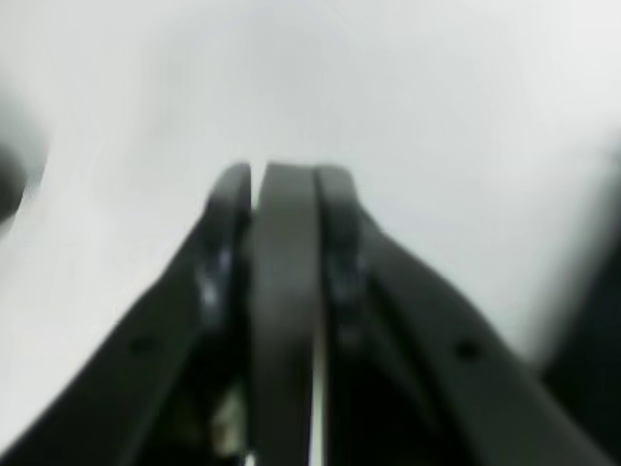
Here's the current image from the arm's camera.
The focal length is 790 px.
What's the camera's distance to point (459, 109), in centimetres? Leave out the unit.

23.5

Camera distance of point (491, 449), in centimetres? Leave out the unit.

6.9

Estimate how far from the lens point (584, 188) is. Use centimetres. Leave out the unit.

21.5

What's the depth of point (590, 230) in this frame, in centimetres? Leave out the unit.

21.3

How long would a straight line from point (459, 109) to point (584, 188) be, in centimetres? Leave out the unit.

4.4

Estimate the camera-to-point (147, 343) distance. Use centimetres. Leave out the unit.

8.5

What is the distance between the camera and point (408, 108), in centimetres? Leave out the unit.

24.2

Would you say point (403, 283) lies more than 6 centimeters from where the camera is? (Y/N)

Y

